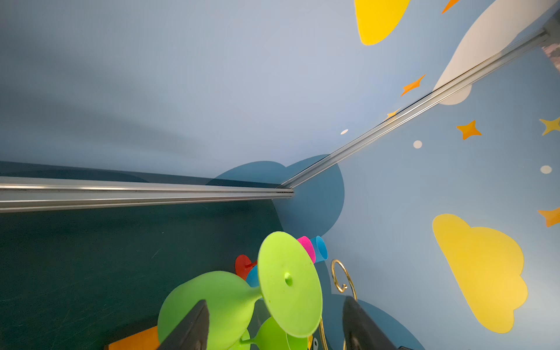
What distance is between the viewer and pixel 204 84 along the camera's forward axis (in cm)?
24.5

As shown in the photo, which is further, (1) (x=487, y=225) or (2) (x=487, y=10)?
(1) (x=487, y=225)

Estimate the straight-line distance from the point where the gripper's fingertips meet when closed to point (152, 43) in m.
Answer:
0.231

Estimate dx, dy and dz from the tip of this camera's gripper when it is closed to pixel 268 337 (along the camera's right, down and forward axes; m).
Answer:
(-0.014, 0.219, 0.304)

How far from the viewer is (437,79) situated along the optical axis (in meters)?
0.542

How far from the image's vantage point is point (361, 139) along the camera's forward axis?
0.739 metres

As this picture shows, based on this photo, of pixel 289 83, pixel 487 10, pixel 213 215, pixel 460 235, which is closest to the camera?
pixel 289 83

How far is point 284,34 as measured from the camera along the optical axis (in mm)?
227

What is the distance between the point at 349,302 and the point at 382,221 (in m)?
0.744

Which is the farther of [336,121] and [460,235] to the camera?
[460,235]

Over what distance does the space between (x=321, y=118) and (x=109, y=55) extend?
39.3cm

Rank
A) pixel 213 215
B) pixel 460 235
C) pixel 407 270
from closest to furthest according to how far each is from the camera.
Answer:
pixel 213 215 → pixel 460 235 → pixel 407 270

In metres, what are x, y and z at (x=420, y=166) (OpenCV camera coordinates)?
(0.495, -0.090, 0.671)

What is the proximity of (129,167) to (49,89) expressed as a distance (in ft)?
0.556

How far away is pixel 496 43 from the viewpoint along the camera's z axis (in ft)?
1.589

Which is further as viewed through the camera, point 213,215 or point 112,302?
point 213,215

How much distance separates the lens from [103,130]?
247 millimetres

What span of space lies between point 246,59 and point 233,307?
25.6cm

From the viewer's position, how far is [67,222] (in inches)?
12.17

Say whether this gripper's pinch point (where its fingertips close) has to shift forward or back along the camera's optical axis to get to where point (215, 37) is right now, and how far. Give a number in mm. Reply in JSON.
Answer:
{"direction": "forward", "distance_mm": 105}

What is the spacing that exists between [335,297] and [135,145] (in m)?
0.844

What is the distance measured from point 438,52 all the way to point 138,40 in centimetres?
53.5

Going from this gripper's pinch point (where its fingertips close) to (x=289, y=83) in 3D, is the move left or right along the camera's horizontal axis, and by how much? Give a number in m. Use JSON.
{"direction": "right", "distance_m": 0.023}

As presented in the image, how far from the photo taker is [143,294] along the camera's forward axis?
35.5 cm

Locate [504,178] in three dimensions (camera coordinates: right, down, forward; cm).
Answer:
(67.0, -4.8, 57.6)

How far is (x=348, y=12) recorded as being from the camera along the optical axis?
0.235 metres

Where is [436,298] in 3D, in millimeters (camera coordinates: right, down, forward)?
(544, 325, 662)
